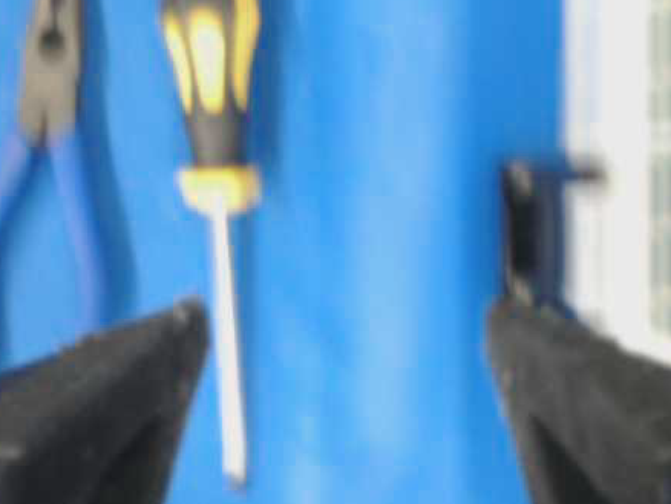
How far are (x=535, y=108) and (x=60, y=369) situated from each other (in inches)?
8.53

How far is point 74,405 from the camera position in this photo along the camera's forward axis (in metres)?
0.106

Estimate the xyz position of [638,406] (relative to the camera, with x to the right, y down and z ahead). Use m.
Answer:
(0.031, 0.016, 0.101)

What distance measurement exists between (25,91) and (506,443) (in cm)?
18.4

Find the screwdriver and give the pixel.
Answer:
(212,132)

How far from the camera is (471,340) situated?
315 mm

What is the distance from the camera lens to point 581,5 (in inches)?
11.83

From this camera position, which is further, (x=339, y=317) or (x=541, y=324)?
(x=339, y=317)

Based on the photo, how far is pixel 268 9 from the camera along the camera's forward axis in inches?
11.94

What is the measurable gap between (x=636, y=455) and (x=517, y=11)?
0.752 ft

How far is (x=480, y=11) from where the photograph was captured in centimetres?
30.1

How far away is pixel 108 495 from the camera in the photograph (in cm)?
12.6

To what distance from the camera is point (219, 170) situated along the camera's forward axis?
0.286 m

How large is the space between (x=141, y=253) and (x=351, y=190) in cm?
6.8

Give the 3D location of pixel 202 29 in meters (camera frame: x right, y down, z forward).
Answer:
(-0.037, -0.061, 0.278)

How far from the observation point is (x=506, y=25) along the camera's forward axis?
11.86 inches

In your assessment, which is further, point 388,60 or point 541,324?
point 388,60

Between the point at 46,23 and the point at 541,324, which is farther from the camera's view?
the point at 46,23
